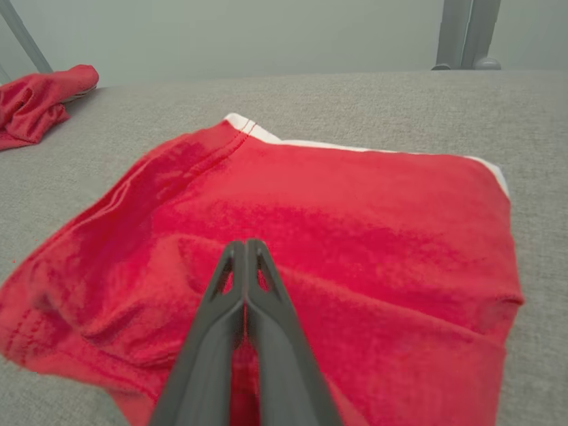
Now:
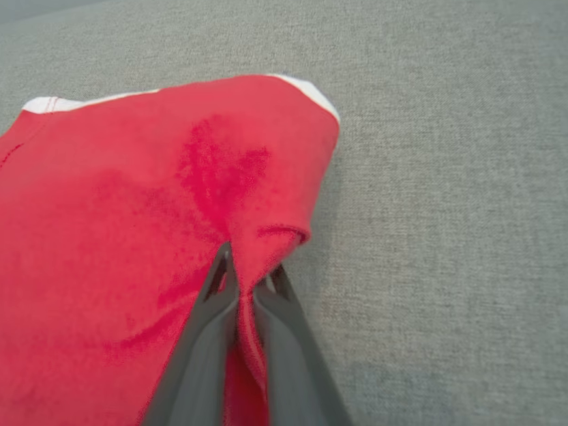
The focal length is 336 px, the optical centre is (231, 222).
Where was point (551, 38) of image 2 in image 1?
out of view
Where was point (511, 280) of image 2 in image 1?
out of view
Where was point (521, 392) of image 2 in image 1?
out of view
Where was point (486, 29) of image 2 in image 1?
out of view
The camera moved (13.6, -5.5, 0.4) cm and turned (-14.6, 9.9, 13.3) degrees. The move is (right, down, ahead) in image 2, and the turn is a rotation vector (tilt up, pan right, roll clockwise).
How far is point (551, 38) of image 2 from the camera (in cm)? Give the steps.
In image 1: out of view, so can't triangulate
Estimated depth ~ 14.8 cm
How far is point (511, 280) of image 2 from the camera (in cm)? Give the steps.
In image 1: out of view, so can't triangulate
Estimated depth ~ 11.3 cm
